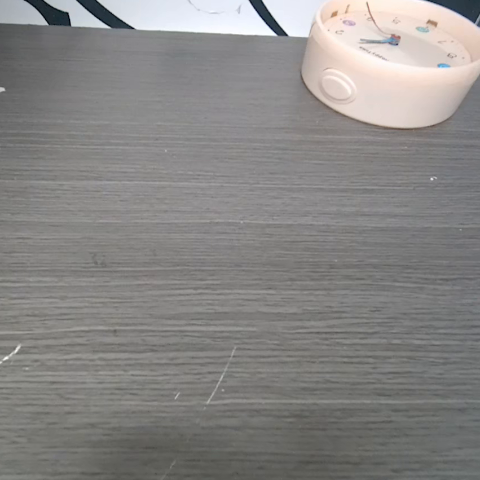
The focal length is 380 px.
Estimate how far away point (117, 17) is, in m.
0.38
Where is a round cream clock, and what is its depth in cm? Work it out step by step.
Location: (397, 56)
Opposite edges: (309, 36), (472, 83)
Size in pixels = sqrt((472 - 309)**2 + (83 - 36)**2) = 170 px
Real size ~ 11.6 cm
Distance = focal length * real size / size in pixels = 380 * 11.6 / 170 = 25.9 cm
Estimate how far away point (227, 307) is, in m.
0.18
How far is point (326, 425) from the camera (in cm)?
15.2
